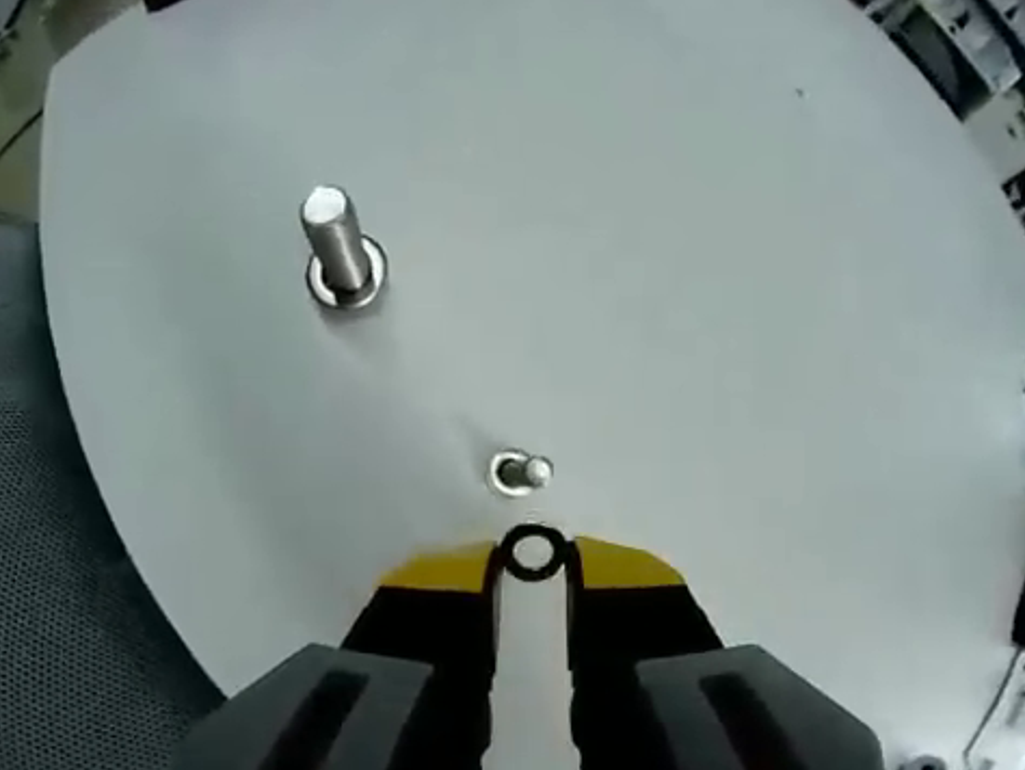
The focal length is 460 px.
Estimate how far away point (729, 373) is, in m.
0.22
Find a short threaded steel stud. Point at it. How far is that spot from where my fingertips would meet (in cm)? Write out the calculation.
Where the fingertips would meet: at (551, 528), depth ~ 12.8 cm
Short threaded steel stud: at (522, 472), depth ~ 18.4 cm
Forward = object depth - fingertip depth = 18.4 - 12.8 = 5.6 cm
Right of the fingertips ~ -0.8 cm
Down from the fingertips ~ -0.1 cm
Total distance = sqrt(forward**2 + right**2 + down**2) = sqrt(5.6**2 + (-0.8)**2 + (-0.1)**2) = 5.7 cm
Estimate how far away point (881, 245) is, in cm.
28.2
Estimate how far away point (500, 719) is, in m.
0.15
